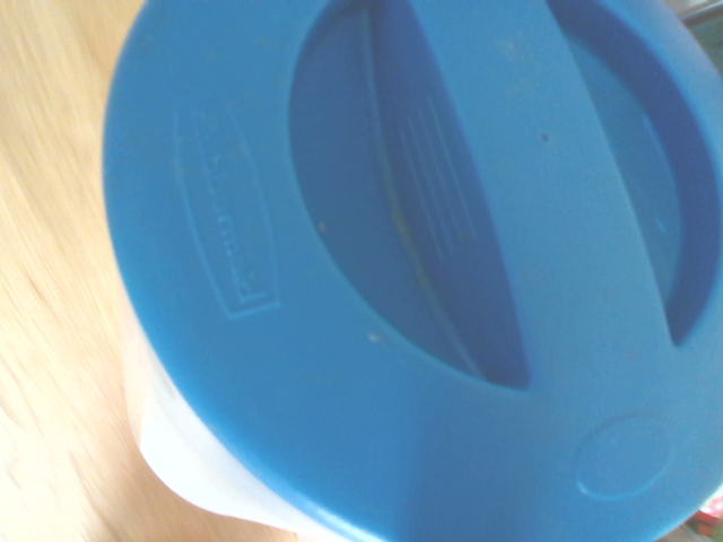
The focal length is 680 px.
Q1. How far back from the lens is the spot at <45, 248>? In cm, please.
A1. ~38.5cm

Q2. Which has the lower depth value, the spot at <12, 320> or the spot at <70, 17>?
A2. the spot at <70, 17>

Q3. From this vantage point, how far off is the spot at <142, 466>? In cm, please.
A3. ~45.7cm

